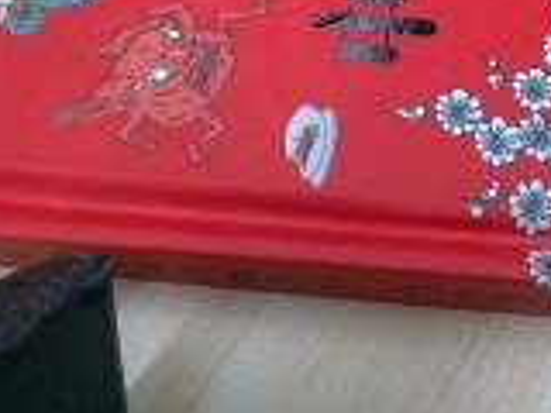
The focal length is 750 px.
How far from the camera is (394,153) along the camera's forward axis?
9.2 centimetres

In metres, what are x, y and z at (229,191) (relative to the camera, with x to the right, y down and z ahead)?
(-0.005, -0.002, 0.093)

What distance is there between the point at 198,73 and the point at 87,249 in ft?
0.09

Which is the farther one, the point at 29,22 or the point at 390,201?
the point at 29,22

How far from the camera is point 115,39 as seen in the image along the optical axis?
10.8cm

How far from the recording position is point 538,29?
3.85 inches

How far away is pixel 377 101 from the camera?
3.79 inches

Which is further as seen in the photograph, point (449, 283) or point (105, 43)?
point (105, 43)

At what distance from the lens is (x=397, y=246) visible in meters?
0.09

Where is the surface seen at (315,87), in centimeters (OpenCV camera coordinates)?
(0.5, -1.5, 9.9)

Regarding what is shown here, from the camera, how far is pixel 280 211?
0.09 m

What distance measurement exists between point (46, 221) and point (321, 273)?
34 mm

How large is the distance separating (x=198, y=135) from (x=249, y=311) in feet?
0.08

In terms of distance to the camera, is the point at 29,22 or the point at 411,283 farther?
the point at 29,22

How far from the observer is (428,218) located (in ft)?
0.29

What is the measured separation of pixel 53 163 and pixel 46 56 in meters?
0.02

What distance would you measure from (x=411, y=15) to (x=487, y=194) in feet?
0.10

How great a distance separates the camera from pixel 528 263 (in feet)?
0.27

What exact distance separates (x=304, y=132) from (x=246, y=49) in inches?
0.63

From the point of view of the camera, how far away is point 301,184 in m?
0.09

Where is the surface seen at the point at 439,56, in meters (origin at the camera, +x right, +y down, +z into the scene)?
(0.022, -0.020, 0.098)
